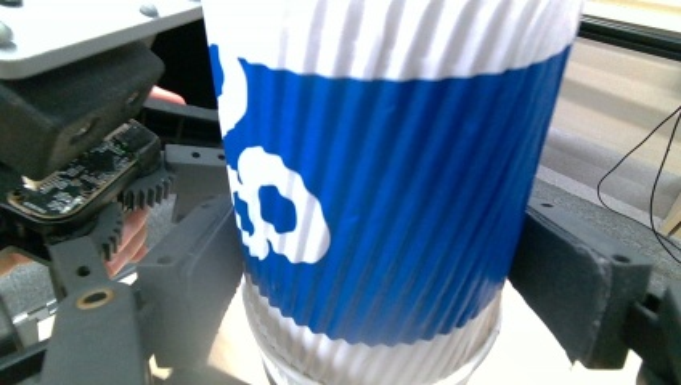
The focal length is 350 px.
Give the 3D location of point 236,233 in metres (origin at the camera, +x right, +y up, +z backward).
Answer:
(-0.024, -0.010, -0.081)

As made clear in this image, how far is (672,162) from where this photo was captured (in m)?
1.207

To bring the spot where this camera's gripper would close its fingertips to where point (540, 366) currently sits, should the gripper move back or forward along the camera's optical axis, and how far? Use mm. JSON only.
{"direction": "forward", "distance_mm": 246}

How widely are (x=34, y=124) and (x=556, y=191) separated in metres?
1.721

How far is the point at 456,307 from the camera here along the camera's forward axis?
0.065 meters

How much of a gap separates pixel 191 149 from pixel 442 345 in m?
0.115

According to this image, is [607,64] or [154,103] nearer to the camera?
[154,103]

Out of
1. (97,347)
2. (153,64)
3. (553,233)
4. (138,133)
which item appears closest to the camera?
(97,347)

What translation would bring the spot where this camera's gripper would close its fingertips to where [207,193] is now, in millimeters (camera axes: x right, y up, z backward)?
(-63, 6, -31)

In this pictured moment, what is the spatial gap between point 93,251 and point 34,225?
0.017 m

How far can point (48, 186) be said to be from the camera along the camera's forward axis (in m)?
0.102

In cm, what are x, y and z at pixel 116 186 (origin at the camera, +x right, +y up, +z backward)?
(-7.4, 0.2, -11.4)

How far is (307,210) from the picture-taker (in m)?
0.056

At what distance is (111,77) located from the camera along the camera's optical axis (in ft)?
0.308

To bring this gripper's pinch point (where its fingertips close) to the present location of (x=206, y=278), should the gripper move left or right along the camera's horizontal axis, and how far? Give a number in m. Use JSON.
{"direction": "left", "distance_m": 0.035}

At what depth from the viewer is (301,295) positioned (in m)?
0.066

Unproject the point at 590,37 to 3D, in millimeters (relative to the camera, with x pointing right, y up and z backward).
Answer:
(665, 411, -920)

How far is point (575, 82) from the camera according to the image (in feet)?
4.266

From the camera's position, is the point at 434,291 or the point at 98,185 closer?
the point at 434,291

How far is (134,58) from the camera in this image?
9.9 centimetres

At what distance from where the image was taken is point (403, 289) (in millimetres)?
61

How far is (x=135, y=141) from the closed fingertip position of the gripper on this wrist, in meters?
0.084

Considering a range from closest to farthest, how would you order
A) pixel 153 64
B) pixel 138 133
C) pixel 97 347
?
pixel 97 347
pixel 153 64
pixel 138 133

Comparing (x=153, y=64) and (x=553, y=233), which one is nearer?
(x=553, y=233)

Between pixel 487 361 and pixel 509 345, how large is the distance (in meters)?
0.034

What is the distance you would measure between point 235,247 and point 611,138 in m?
1.619

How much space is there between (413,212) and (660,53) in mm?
1114
